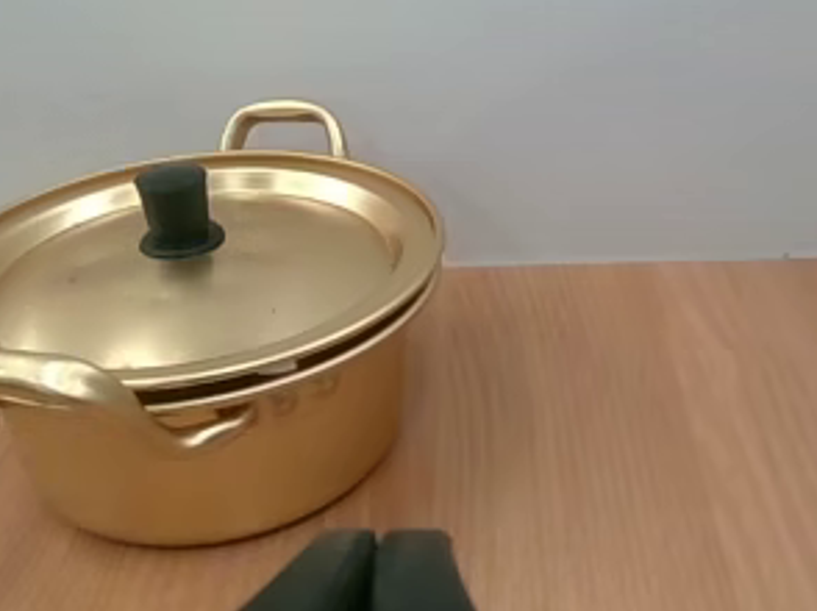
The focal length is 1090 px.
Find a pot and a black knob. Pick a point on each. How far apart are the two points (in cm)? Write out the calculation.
Pot: pixel (182, 331), depth ≈ 31.3 cm
Black knob: pixel (176, 193), depth ≈ 34.2 cm
Offset in the image plane ≈ 4.5 cm
Depth offset = 34.2 − 31.3 = 2.9 cm
Total distance = √(offset in the image plane² + depth offset²) = √(4.5² + 2.9²) = 5.4 cm
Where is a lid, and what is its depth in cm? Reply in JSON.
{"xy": [237, 262], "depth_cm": 34.8}
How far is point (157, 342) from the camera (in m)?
0.31
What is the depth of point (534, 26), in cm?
45.4
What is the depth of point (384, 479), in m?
0.37
